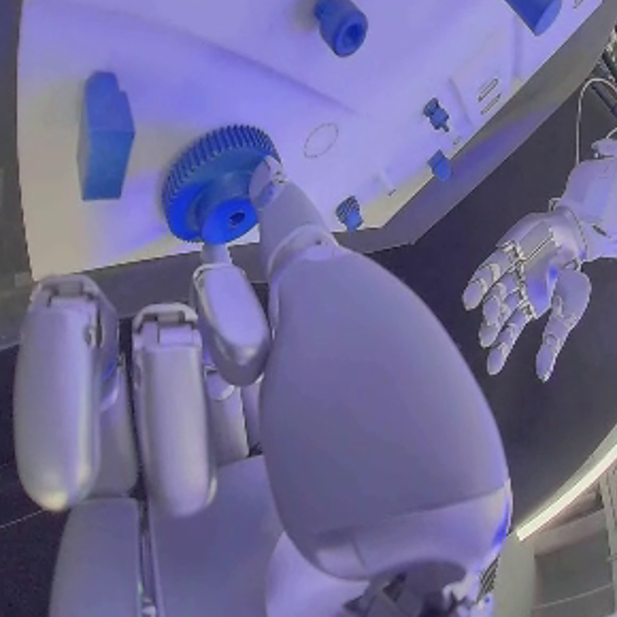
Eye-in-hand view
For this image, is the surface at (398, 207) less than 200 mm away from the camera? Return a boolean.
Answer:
False
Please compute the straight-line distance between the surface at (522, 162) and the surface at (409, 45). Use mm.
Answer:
689 mm
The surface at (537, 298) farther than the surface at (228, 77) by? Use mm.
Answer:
181 mm
